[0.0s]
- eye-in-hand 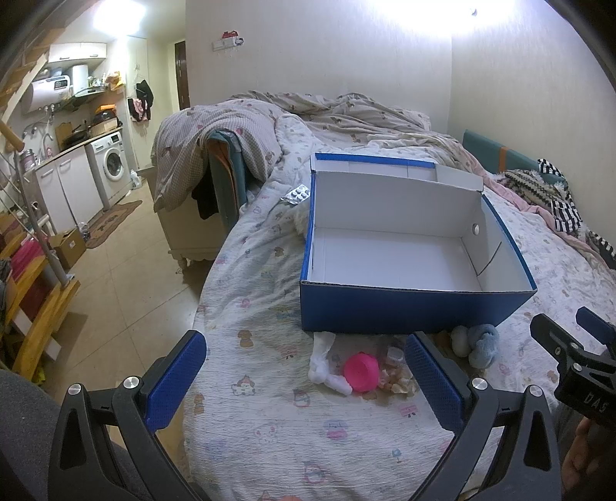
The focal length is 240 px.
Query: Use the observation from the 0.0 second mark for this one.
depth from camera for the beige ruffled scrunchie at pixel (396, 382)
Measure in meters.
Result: 0.247 m
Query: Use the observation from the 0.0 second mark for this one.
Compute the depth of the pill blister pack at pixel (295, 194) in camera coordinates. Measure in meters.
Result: 0.650 m
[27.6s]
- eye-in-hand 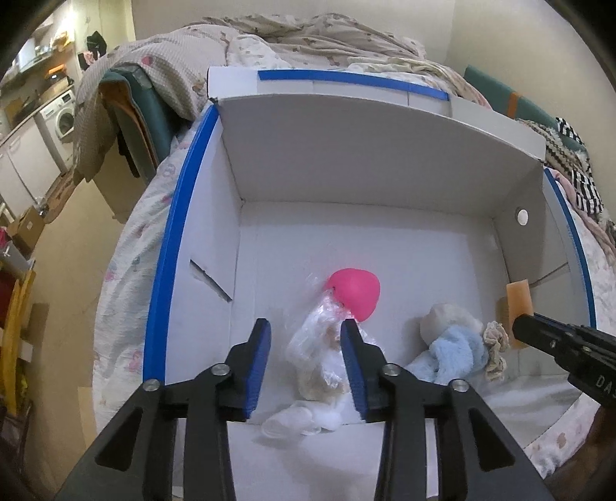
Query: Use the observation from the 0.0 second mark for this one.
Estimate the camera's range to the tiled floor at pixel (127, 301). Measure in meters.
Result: 0.983 m
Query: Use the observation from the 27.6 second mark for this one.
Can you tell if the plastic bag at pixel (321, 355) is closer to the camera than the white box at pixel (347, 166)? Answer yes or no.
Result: yes
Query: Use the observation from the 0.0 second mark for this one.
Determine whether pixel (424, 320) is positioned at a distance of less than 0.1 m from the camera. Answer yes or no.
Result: no
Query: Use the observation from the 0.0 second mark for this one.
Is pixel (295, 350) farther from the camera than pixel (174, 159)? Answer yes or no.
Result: no
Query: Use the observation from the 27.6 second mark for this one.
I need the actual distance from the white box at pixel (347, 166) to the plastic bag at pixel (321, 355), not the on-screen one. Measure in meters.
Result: 0.155 m
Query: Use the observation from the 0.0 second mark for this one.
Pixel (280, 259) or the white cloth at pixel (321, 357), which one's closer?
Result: the white cloth at pixel (321, 357)
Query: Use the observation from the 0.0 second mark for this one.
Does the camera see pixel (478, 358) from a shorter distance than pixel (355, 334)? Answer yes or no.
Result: yes
